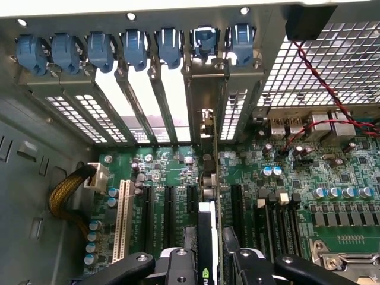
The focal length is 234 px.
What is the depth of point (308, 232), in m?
0.20
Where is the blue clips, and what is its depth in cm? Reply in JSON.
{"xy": [169, 48], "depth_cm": 12.8}
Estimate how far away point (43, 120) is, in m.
0.17
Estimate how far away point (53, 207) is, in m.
0.16
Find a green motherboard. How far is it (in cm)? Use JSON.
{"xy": [356, 172], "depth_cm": 22.0}
